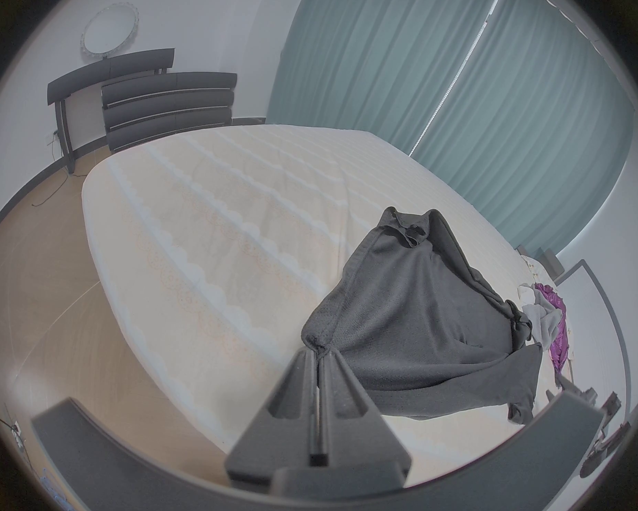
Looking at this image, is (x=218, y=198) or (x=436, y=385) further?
(x=218, y=198)

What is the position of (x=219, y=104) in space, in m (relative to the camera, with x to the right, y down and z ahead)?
(-0.959, -1.467, 1.273)

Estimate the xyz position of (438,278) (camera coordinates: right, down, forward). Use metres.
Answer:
(0.182, 0.034, 0.240)

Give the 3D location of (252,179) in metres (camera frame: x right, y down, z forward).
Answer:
(-0.104, -0.119, 0.258)

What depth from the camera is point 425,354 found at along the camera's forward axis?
0.153 metres

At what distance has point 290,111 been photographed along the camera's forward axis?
1.621 metres

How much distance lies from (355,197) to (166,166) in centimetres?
33.3

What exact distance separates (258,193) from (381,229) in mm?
185

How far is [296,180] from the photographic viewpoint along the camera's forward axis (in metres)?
0.296

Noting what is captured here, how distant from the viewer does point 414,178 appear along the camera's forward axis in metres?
0.651

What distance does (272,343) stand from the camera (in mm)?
133

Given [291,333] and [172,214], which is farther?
[172,214]

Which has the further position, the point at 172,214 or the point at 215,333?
the point at 172,214

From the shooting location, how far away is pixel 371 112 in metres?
1.252

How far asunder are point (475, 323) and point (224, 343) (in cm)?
32.5

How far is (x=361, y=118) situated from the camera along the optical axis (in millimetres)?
1328

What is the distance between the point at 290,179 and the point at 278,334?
0.249m

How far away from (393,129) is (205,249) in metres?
1.690

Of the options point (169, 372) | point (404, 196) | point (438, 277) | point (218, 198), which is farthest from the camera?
point (404, 196)

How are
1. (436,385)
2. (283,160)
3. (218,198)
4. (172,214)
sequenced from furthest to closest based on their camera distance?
(283,160), (218,198), (172,214), (436,385)

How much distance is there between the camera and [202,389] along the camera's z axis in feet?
0.312

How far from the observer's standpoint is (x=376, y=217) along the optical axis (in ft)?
1.005

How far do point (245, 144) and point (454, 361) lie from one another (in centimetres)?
51.0
